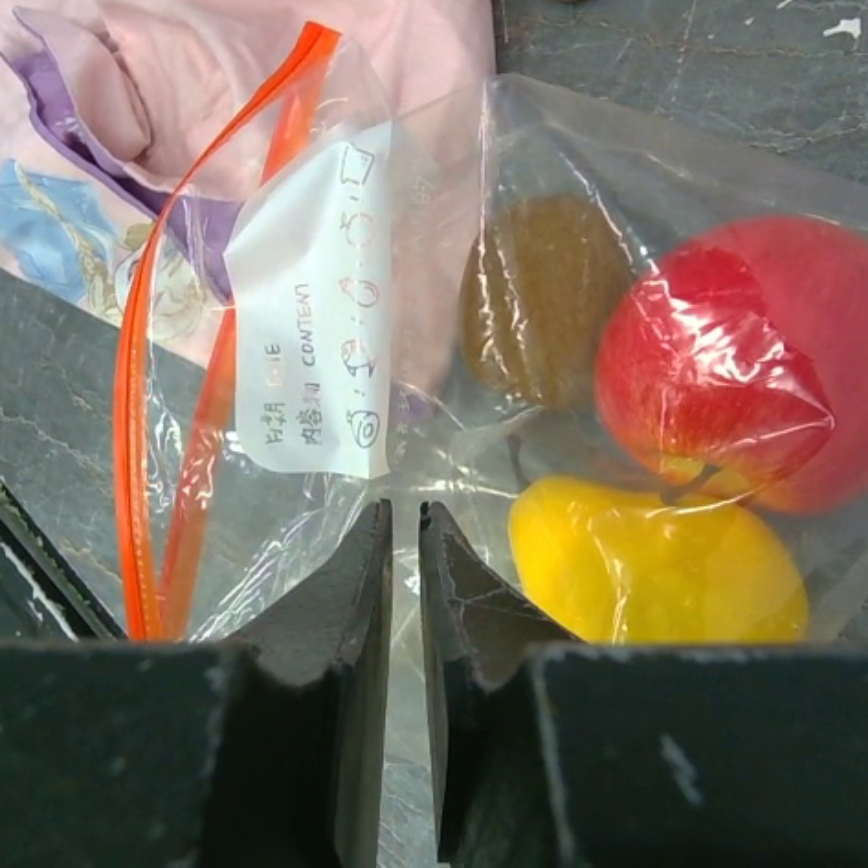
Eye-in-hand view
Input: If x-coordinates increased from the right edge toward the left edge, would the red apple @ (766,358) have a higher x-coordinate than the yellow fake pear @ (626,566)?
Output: no
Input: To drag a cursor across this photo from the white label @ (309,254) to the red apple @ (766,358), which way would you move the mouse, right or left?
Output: right
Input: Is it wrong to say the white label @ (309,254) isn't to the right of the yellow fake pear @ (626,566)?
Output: no
